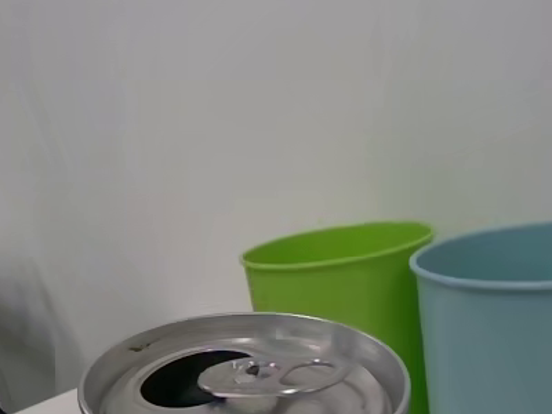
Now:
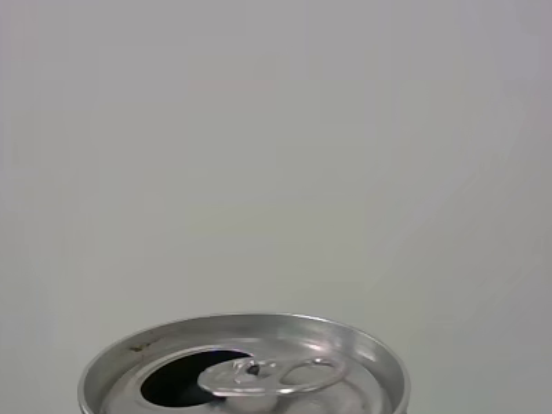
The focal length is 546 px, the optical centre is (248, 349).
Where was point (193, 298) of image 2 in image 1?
[283, 93]
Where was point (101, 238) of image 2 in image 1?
[188, 37]
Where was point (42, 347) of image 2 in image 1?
[115, 171]
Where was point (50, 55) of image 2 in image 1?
out of view
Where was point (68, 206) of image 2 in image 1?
[154, 5]
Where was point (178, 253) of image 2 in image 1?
[271, 42]
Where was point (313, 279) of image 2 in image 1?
[417, 51]
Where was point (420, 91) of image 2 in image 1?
out of view
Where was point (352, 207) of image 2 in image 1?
out of view
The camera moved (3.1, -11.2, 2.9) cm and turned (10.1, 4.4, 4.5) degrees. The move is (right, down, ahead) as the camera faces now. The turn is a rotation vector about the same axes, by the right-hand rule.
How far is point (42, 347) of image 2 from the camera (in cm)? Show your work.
In image 1: (115, 171)
Lens distortion: small
With the camera's turn undone = (115, 171) rotated by (-10.1, -4.4, -4.5) degrees = (66, 282)
Parallax in y = 282 - 347 = -65 px
Pixels from centre = 282 - 349 = -67 px
Depth = (focal length * move down - pixels from centre * move ahead) / parallax = (546 * (-11.2) - (-67) * 2.9) / (-65) = (-6115.2 - (-194.3)) / (-65) = -5920.9 / (-65) = 91.1 cm
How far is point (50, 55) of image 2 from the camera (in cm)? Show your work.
In image 1: out of view, so can't triangulate
Depth by eye: about 63.6 cm
